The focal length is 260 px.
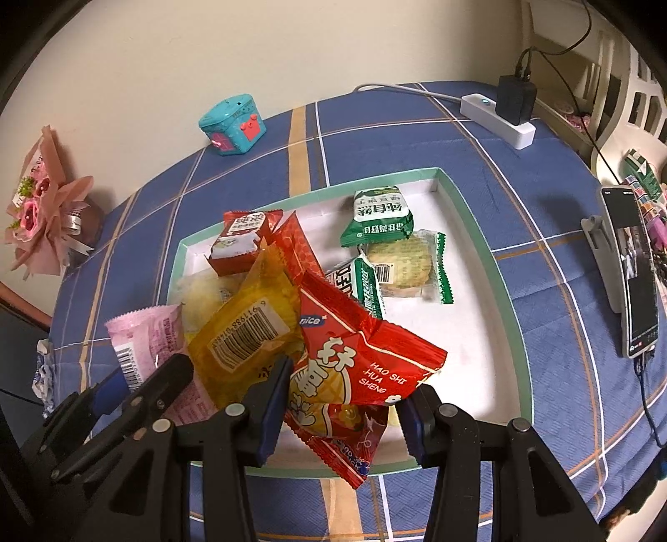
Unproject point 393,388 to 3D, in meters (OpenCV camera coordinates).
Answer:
(0.019, 0.033, 0.082)

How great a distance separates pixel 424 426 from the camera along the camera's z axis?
0.070m

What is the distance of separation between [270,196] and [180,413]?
0.810ft

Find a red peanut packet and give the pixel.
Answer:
[354, 367]

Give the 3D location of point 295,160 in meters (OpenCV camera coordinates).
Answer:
(-0.055, -0.171, 0.297)

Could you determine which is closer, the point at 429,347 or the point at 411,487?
the point at 429,347

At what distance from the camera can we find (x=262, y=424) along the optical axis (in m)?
0.070

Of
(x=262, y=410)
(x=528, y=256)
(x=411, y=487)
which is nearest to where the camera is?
(x=262, y=410)

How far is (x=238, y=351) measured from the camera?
5.39 inches

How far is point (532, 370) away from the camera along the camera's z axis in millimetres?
149

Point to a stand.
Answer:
[603,264]

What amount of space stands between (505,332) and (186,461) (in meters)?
0.196

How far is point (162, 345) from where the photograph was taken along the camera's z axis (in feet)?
0.407

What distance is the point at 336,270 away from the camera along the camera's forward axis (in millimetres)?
175

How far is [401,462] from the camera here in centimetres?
13.7

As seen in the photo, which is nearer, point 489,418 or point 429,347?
point 429,347

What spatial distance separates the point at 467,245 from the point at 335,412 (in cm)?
17.2

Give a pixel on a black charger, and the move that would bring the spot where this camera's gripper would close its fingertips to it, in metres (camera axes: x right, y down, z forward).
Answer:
(507,112), offset (0.219, -0.271, 0.086)

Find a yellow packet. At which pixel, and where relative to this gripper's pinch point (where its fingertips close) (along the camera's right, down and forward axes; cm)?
(246, 333), offset (-5.2, -1.4, 0.7)

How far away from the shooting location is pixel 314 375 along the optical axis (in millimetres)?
91

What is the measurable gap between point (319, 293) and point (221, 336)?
7.1cm
